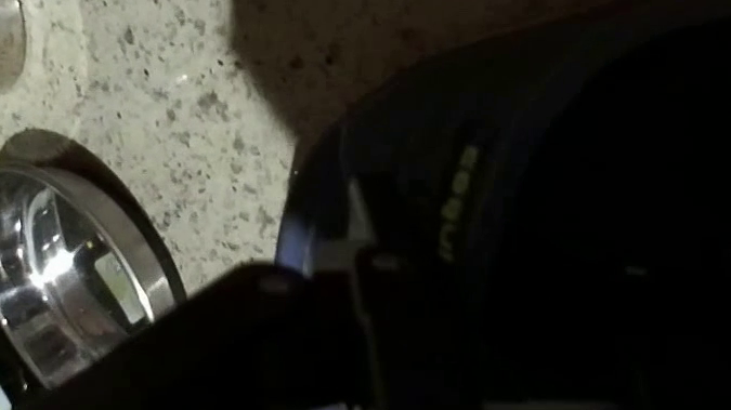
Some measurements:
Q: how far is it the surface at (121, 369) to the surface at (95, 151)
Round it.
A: 24 cm
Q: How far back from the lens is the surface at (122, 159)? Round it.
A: 32 cm
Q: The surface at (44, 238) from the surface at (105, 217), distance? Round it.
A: 8 cm
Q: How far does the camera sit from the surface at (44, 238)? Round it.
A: 37 cm
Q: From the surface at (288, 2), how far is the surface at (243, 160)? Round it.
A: 6 cm
